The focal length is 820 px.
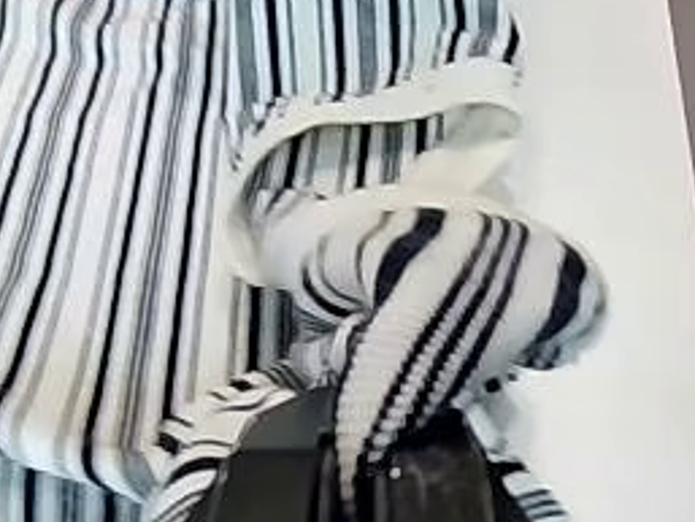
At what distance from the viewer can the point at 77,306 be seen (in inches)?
8.25

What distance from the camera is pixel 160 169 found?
0.813 feet

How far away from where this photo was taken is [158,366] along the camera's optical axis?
20.3 centimetres

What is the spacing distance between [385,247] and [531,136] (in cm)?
19.5

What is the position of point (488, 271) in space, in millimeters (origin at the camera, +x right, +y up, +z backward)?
(14, -1, -83)

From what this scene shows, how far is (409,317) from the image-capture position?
0.080 metres

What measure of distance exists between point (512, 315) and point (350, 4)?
0.186m

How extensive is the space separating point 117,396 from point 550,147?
157mm

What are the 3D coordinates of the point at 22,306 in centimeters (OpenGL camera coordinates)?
(-8.1, -1.2, -20.9)

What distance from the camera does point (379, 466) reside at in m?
0.073

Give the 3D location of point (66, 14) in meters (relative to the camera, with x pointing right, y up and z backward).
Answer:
(-0.097, 0.083, -0.303)

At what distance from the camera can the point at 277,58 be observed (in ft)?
0.833

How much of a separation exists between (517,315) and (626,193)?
188mm

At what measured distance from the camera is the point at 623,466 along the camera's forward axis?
7.67 inches

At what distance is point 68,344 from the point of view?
0.664ft

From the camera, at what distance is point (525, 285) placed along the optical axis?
0.274 ft
